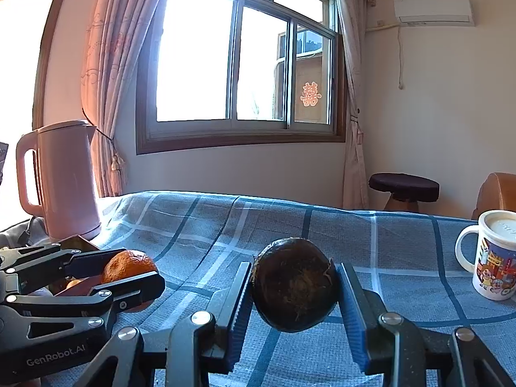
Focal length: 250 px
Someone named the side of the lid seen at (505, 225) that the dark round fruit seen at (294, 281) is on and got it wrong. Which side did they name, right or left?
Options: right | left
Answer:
right
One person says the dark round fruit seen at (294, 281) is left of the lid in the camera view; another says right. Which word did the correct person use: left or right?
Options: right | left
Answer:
left
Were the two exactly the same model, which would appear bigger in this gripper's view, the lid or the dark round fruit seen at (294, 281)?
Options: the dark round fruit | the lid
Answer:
the dark round fruit
